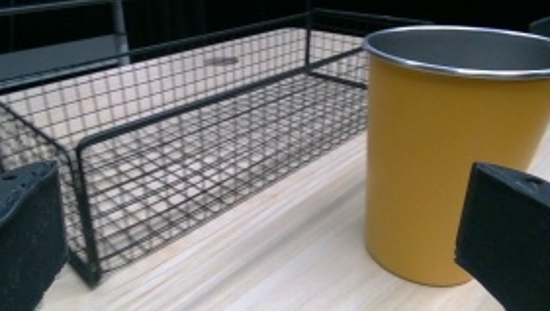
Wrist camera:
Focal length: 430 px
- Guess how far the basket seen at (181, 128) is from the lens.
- 14.9 inches
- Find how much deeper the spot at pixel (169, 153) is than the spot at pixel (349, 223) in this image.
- 2.8 inches
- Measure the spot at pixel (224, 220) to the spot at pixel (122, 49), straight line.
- 79.7 inches
